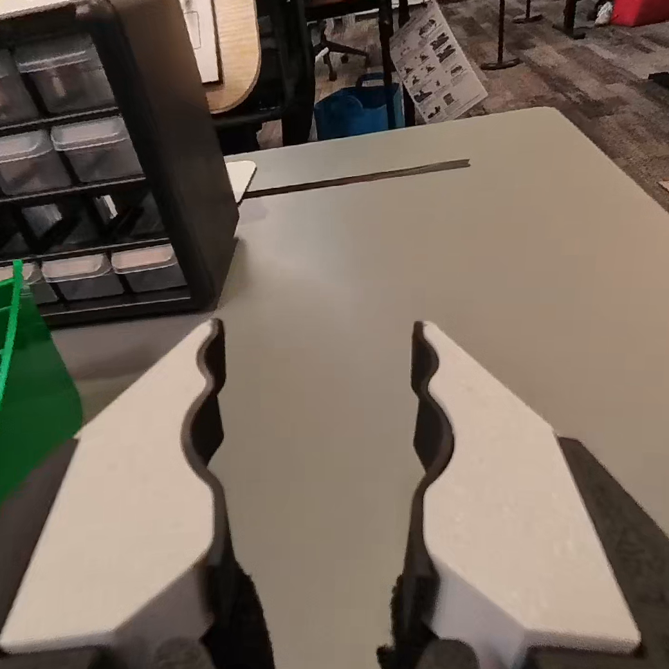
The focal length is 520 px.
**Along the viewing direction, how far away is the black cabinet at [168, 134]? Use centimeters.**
37.6

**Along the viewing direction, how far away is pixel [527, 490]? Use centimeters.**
8.0

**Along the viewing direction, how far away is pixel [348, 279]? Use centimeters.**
44.4

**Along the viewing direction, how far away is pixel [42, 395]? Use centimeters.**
26.5

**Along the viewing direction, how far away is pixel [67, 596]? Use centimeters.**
6.2

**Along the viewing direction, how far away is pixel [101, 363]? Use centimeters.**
39.9

